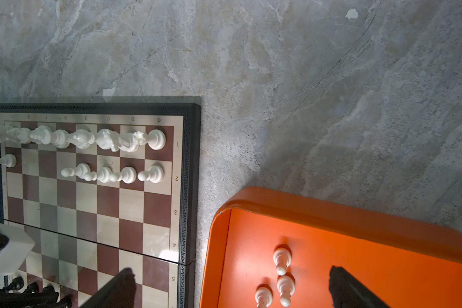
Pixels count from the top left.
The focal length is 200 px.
If you swept your gaze across the photo from one side edge to the other, which edge, right or left, should you start from to reach the orange tray at column 431, row 271 as early as possible?
Options: right | left
Answer: right
If the camera pans steadily, which direction, right or left, makes the board at column 98, row 227 drop out of view soonest?
Options: left | right
Answer: right
